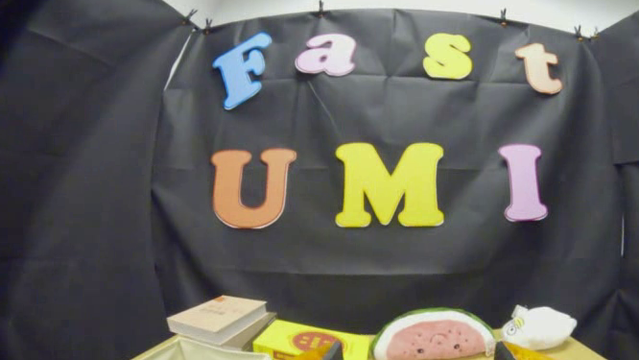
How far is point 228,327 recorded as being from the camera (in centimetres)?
65.3

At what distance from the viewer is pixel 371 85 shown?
111.3 cm

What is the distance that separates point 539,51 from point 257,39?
1.280 meters

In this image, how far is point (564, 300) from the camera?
0.752 meters

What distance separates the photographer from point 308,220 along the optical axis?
1.049 meters

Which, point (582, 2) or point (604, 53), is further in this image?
point (582, 2)

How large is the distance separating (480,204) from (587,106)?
71.1cm

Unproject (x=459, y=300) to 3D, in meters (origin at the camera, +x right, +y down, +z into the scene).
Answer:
(0.436, 0.459, 0.866)

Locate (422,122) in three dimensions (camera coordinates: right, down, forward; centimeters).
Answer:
(35.2, -24.0, 103.9)

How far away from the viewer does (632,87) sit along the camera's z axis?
2.246 ft

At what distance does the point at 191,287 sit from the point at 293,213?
0.558m

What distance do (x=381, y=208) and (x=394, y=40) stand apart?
79.1cm

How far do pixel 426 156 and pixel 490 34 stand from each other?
2.466ft

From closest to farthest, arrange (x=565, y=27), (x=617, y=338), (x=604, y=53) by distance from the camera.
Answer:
(x=617, y=338) < (x=604, y=53) < (x=565, y=27)

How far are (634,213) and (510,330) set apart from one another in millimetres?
738

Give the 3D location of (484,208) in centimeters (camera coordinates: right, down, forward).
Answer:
(53.4, 10.4, 90.6)

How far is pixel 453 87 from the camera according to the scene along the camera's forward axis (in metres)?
1.045

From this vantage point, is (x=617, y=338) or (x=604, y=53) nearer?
(x=617, y=338)

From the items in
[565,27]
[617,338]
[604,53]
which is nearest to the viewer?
[617,338]

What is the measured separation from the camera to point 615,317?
0.645 m

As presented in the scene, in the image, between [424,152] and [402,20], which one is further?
[402,20]

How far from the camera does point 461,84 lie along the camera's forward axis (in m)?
1.042

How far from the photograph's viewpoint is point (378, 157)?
1043mm
